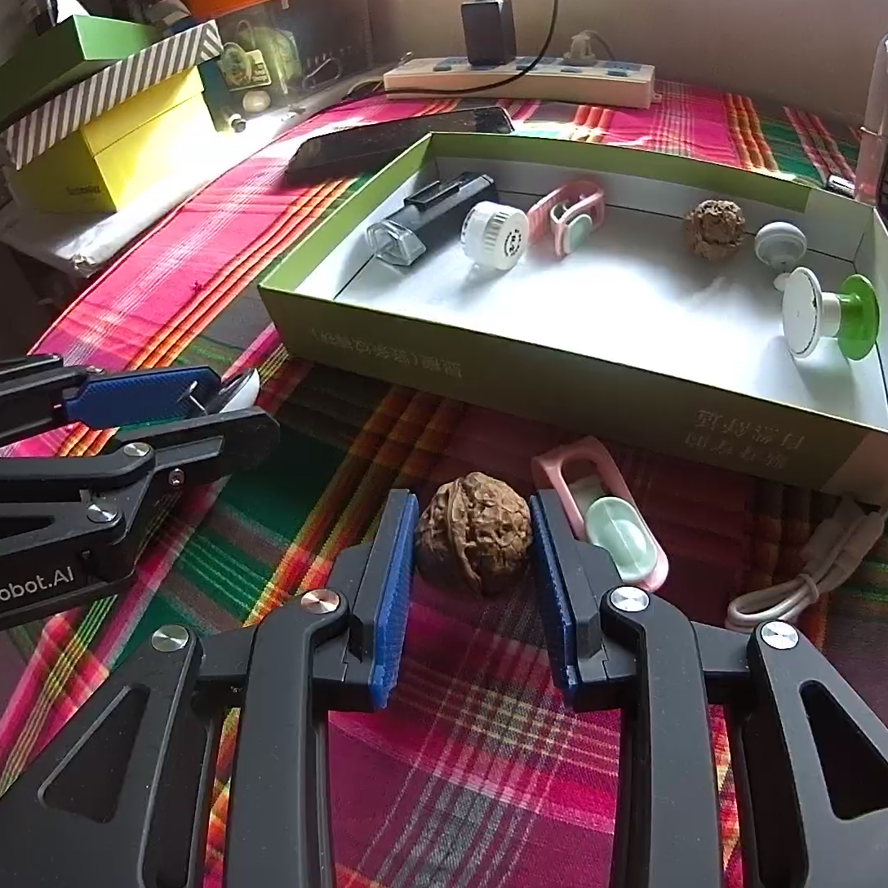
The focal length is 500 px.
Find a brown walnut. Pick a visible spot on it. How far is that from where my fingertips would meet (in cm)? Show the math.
Where the fingertips would meet: pixel (471, 517), depth ≈ 12.9 cm
Brown walnut: pixel (472, 541), depth ≈ 10.3 cm
Forward = object depth - fingertip depth = 10.3 - 12.9 = -2.6 cm
Right of the fingertips ≈ 0.0 cm
Down from the fingertips ≈ -0.2 cm
Total distance = sqrt(forward^2 + right^2 + down^2) = sqrt((-2.6)^2 + 0.0^2 + (-0.2)^2) = 2.6 cm
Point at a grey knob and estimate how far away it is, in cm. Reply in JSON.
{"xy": [780, 243], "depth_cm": 18.5}
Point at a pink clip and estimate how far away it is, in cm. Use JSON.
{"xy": [566, 214], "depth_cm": 21.0}
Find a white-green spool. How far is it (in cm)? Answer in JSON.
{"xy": [831, 313], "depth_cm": 14.5}
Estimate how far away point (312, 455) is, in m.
0.16
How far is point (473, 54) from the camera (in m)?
0.40
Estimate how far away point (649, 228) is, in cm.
22.6
